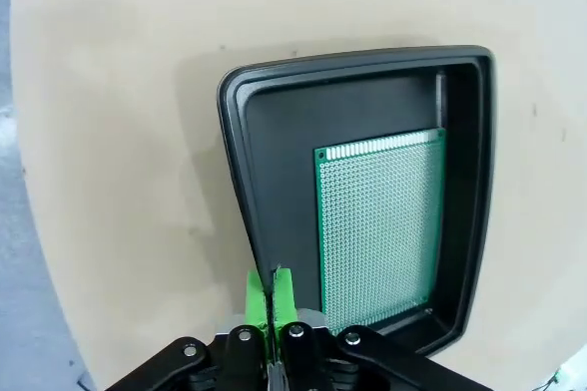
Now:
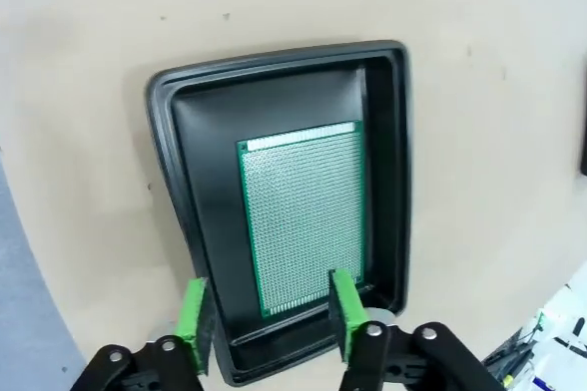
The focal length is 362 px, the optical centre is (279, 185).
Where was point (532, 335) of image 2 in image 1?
[547, 387]
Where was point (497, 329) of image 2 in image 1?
[516, 387]
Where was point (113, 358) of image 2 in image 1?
on the gripper
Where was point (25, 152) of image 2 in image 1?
[55, 176]
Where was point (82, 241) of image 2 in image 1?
[110, 279]
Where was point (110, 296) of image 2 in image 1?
[134, 336]
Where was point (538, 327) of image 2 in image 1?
[553, 379]
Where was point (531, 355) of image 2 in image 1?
out of view
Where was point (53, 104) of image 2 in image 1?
[91, 127]
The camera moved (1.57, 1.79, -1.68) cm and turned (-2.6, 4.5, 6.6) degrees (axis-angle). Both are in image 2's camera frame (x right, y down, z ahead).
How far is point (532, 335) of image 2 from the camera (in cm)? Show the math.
Same point in image 1: (547, 387)
Lens distortion: too large to triangulate
Depth ~ 81.9 cm
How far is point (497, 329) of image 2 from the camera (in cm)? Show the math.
Same point in image 1: (516, 387)
Lens distortion: too large to triangulate
Depth ~ 41.3 cm
